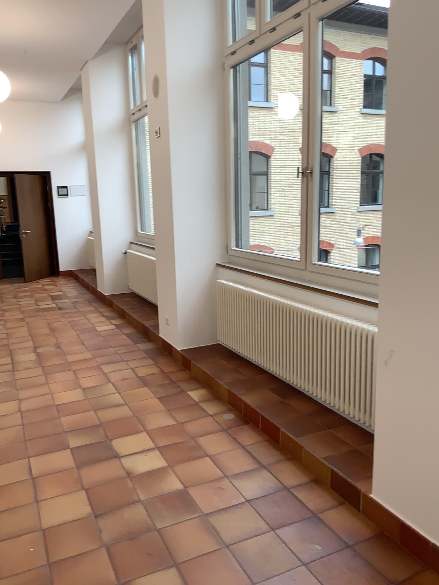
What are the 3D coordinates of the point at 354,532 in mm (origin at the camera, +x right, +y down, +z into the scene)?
(633, 1149, 2262)

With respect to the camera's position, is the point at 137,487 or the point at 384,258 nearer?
the point at 384,258

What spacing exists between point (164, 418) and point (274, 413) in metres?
0.80

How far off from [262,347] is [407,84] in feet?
8.14

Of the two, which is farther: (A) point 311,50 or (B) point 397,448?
(A) point 311,50

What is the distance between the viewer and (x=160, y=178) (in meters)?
4.78

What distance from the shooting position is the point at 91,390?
400cm

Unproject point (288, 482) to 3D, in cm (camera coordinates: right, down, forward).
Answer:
(38, 108, 267)

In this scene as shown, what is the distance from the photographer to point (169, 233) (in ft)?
15.6

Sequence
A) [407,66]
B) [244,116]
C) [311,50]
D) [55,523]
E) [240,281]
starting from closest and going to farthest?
[407,66]
[55,523]
[311,50]
[240,281]
[244,116]

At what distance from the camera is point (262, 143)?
4.75m

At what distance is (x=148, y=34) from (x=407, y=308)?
3.73 meters

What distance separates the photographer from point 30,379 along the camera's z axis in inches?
169

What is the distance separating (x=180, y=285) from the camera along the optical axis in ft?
15.5

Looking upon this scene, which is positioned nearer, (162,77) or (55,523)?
(55,523)

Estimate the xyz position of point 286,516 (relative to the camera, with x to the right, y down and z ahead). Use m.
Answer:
(0.33, 1.13, 2.38)

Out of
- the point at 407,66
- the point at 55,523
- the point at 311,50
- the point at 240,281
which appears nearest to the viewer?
the point at 407,66

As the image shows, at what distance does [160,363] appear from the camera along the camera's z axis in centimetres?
461

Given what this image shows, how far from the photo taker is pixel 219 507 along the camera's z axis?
2.46 meters

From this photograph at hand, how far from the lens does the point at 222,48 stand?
436 centimetres

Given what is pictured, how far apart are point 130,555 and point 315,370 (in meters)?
1.70

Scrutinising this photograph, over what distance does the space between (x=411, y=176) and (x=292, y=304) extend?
160cm

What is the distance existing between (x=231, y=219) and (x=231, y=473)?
101 inches
